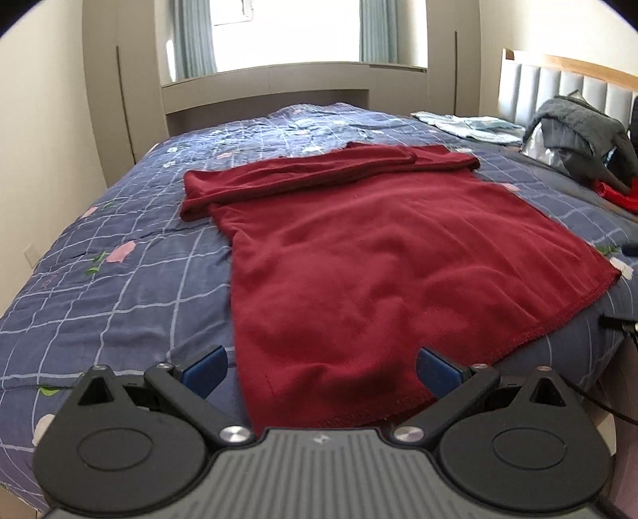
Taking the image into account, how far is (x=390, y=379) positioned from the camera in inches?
6.13

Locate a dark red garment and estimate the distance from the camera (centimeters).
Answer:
[375,255], 25.4 centimeters

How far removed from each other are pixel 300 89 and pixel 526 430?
2057 mm

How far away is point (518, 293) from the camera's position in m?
0.19

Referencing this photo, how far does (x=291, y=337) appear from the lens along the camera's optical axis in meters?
0.18

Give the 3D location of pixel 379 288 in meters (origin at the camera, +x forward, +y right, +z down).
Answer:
(0.213, 0.041, 0.008)

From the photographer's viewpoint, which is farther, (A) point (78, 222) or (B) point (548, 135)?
(B) point (548, 135)

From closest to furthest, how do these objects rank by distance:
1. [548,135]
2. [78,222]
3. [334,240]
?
1. [334,240]
2. [78,222]
3. [548,135]

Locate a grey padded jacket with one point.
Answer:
(577, 132)

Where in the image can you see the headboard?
[558, 83]

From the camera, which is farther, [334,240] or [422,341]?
[334,240]

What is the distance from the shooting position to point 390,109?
1.86 metres

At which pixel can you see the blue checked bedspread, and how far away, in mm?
(119,288), 247 mm

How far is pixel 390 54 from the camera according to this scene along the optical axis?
1.97m

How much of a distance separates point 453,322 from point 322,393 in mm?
98

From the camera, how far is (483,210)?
0.34m

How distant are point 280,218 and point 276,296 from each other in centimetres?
14.9

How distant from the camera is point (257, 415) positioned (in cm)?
14.2

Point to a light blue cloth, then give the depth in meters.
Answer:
(474, 125), 1.117 meters

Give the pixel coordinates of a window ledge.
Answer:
(271, 83)

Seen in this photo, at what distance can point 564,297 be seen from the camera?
18.8 cm

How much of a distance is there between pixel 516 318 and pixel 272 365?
16.5 cm

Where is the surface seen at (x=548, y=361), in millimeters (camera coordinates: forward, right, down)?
(161, 163, 61)
